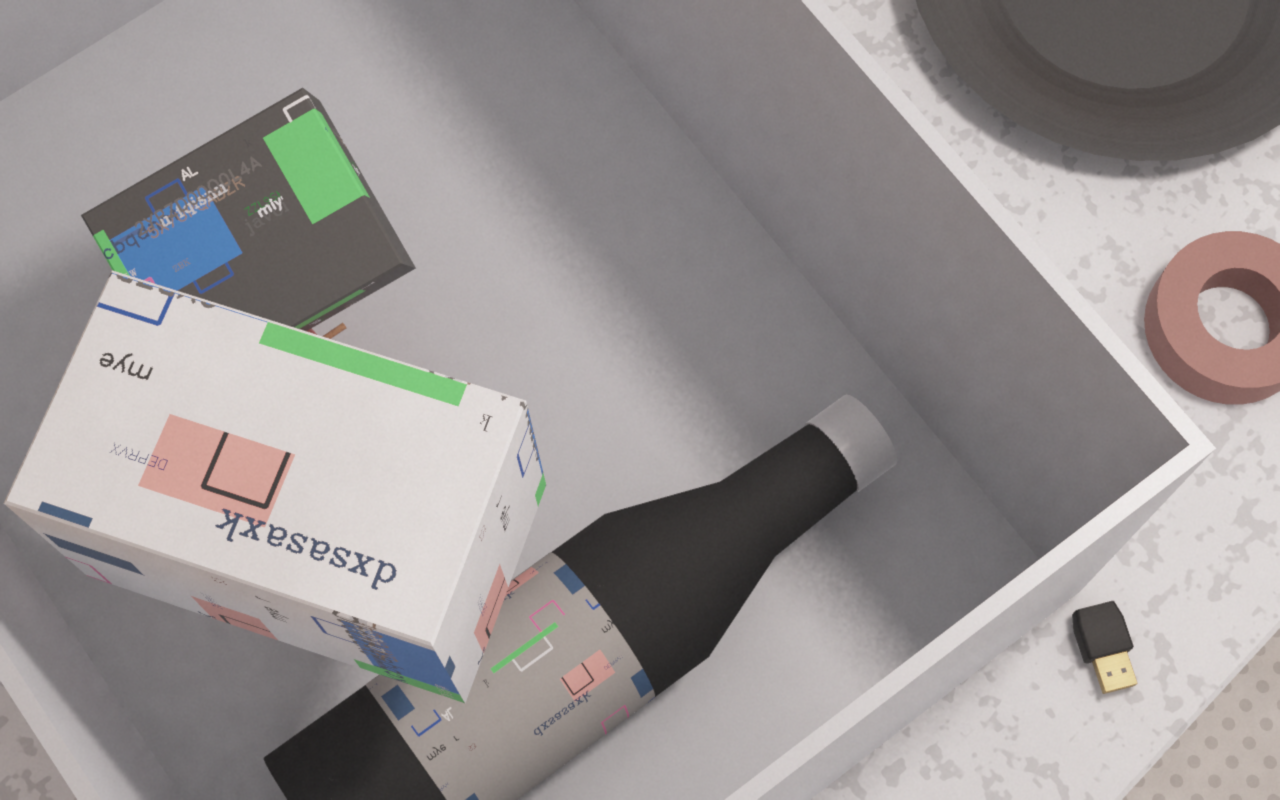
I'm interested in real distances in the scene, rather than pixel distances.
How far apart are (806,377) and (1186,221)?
0.160 meters

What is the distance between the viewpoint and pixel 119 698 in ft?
2.235

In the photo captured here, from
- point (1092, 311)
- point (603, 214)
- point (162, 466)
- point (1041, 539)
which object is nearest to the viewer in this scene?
point (162, 466)

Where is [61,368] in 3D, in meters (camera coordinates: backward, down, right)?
(-0.721, -0.012, -0.213)

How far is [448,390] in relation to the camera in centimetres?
52.2

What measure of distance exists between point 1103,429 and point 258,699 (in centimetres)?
30.3

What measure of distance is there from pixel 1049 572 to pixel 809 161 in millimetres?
189

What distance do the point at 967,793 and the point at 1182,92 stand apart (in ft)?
0.930

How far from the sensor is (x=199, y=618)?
0.691 metres

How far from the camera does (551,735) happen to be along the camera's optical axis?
24.75 inches

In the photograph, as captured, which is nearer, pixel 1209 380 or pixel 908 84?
pixel 1209 380

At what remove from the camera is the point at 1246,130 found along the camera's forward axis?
0.738m

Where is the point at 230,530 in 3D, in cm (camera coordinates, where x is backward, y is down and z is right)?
(-51.1, 3.4, -10.7)

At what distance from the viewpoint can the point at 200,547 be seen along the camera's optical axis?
510 millimetres

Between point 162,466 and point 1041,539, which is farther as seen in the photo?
point 1041,539

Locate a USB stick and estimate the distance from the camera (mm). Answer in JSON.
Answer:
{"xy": [1105, 645], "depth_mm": 683}

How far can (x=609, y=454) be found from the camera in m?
0.711

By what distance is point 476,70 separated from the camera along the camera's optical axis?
76.1cm
